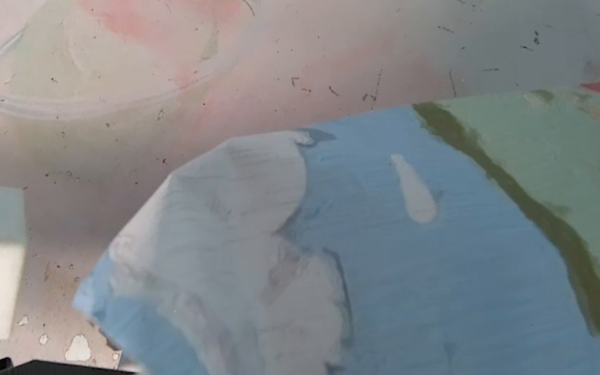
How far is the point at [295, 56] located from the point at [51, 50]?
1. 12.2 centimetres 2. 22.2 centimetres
2. 22.2 centimetres
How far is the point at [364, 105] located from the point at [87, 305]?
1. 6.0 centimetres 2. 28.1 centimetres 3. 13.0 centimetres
2. 28.1 centimetres
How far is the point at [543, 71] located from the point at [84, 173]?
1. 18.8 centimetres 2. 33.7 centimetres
2. 33.7 centimetres
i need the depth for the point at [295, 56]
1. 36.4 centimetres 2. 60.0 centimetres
1. 36.4 centimetres
